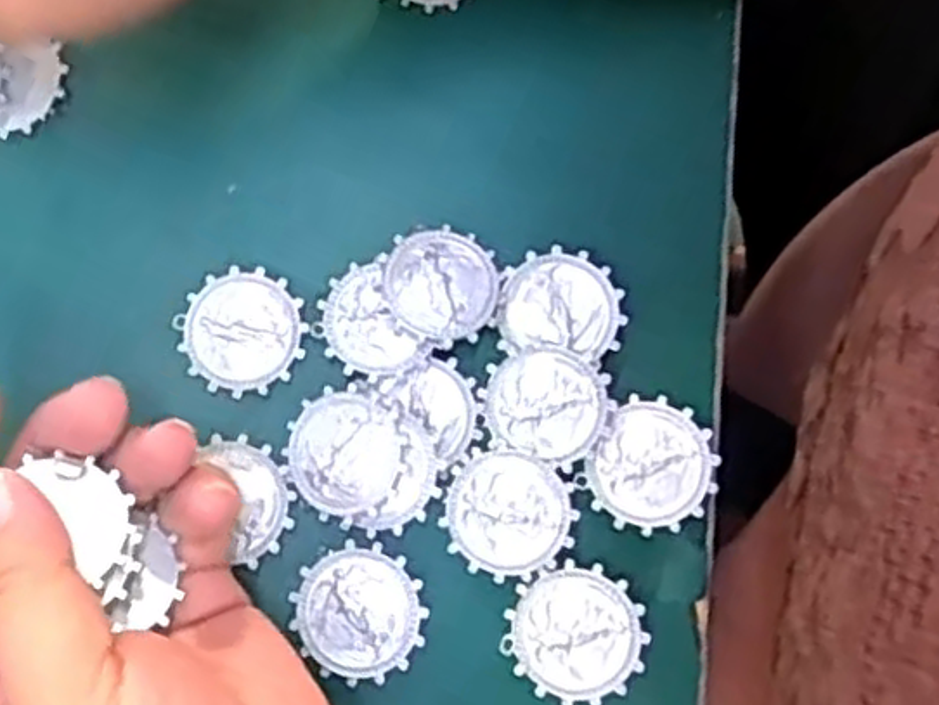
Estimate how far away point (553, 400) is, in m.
0.28
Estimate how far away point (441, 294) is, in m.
0.29
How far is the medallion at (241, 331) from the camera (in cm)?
29.0
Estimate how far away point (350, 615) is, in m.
0.27
